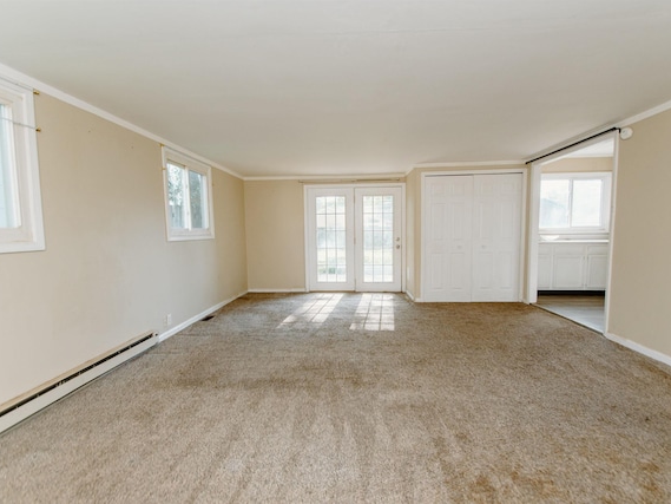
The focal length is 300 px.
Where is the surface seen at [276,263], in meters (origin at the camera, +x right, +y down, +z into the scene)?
(-1.15, 0.23, 5.87)

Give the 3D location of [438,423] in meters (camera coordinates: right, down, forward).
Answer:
(0.64, 1.06, 1.82)

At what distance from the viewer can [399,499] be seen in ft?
4.29

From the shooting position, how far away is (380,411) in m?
1.95

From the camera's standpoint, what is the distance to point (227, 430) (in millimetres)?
1804

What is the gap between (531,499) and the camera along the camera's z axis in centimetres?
129

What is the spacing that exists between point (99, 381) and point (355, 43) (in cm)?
305

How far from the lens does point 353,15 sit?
4.73 ft

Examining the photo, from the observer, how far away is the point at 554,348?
9.46 ft

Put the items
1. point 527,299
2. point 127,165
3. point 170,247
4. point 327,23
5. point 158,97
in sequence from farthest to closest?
point 527,299 > point 170,247 > point 127,165 > point 158,97 > point 327,23

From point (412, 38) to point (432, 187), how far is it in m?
3.33

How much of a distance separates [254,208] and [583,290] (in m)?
6.14

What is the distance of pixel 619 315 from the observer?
298 centimetres

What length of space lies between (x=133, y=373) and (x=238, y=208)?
3479 mm

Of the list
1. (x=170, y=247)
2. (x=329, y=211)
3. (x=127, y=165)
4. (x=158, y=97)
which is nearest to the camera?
(x=158, y=97)

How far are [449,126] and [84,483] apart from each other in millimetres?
3694

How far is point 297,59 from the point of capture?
1811mm

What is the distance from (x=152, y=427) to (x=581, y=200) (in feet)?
22.4

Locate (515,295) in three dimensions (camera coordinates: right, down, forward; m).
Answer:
(2.93, 0.71, 4.75)

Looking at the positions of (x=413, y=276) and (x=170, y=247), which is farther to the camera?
(x=413, y=276)

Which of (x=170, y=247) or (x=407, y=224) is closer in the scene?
(x=170, y=247)

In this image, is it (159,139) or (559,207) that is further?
(559,207)

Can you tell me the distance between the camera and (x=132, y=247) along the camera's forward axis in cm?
293
